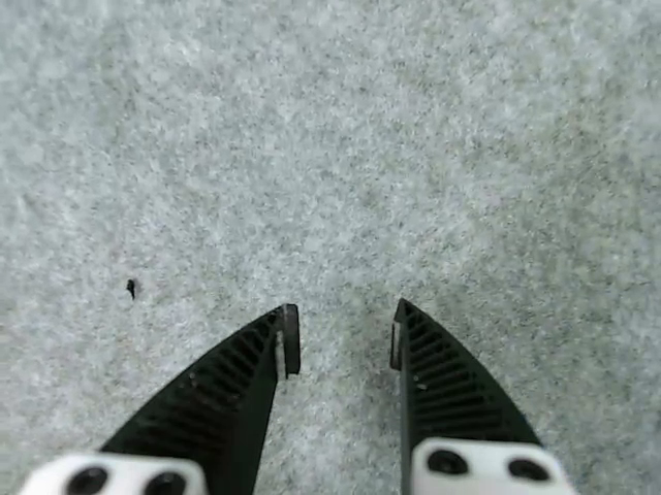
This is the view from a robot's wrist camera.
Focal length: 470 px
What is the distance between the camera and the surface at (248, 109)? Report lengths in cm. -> 16.1 centimetres
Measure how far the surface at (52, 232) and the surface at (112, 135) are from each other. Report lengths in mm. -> 39 millimetres
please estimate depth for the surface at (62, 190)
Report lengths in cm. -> 16.0 centimetres
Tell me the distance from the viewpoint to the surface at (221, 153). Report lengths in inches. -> 6.4 inches
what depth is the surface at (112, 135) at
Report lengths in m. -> 0.159 metres
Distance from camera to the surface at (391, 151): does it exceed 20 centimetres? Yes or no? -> no
